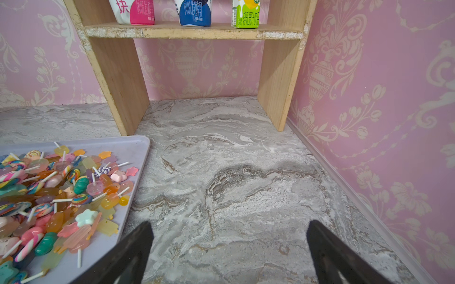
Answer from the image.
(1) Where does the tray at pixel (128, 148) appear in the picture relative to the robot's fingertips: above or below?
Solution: Above.
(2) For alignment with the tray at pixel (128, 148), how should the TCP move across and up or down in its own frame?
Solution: Left 22.3 centimeters, down 8.8 centimeters.
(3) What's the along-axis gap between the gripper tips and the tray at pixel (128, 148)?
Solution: 24.5 centimeters.
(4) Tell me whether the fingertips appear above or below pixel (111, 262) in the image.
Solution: Above.
